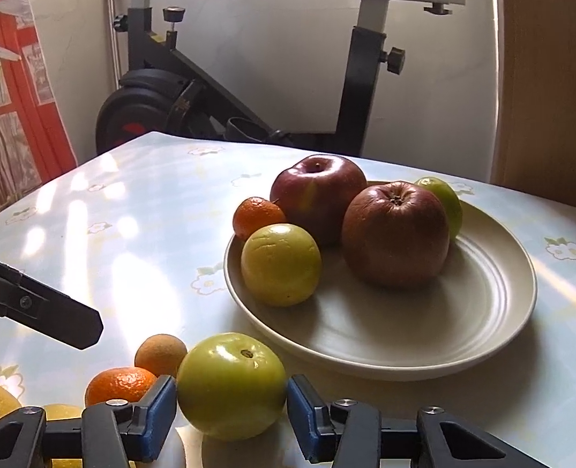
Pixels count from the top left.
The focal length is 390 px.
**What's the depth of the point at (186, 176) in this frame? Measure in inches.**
17.3 in

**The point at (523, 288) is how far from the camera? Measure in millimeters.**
207 mm

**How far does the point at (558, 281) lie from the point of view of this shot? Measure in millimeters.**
244 mm

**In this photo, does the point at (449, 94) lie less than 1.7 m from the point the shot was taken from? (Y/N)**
Y

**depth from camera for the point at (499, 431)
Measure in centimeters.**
15.3 cm

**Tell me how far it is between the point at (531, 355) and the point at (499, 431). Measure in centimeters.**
5.9 cm

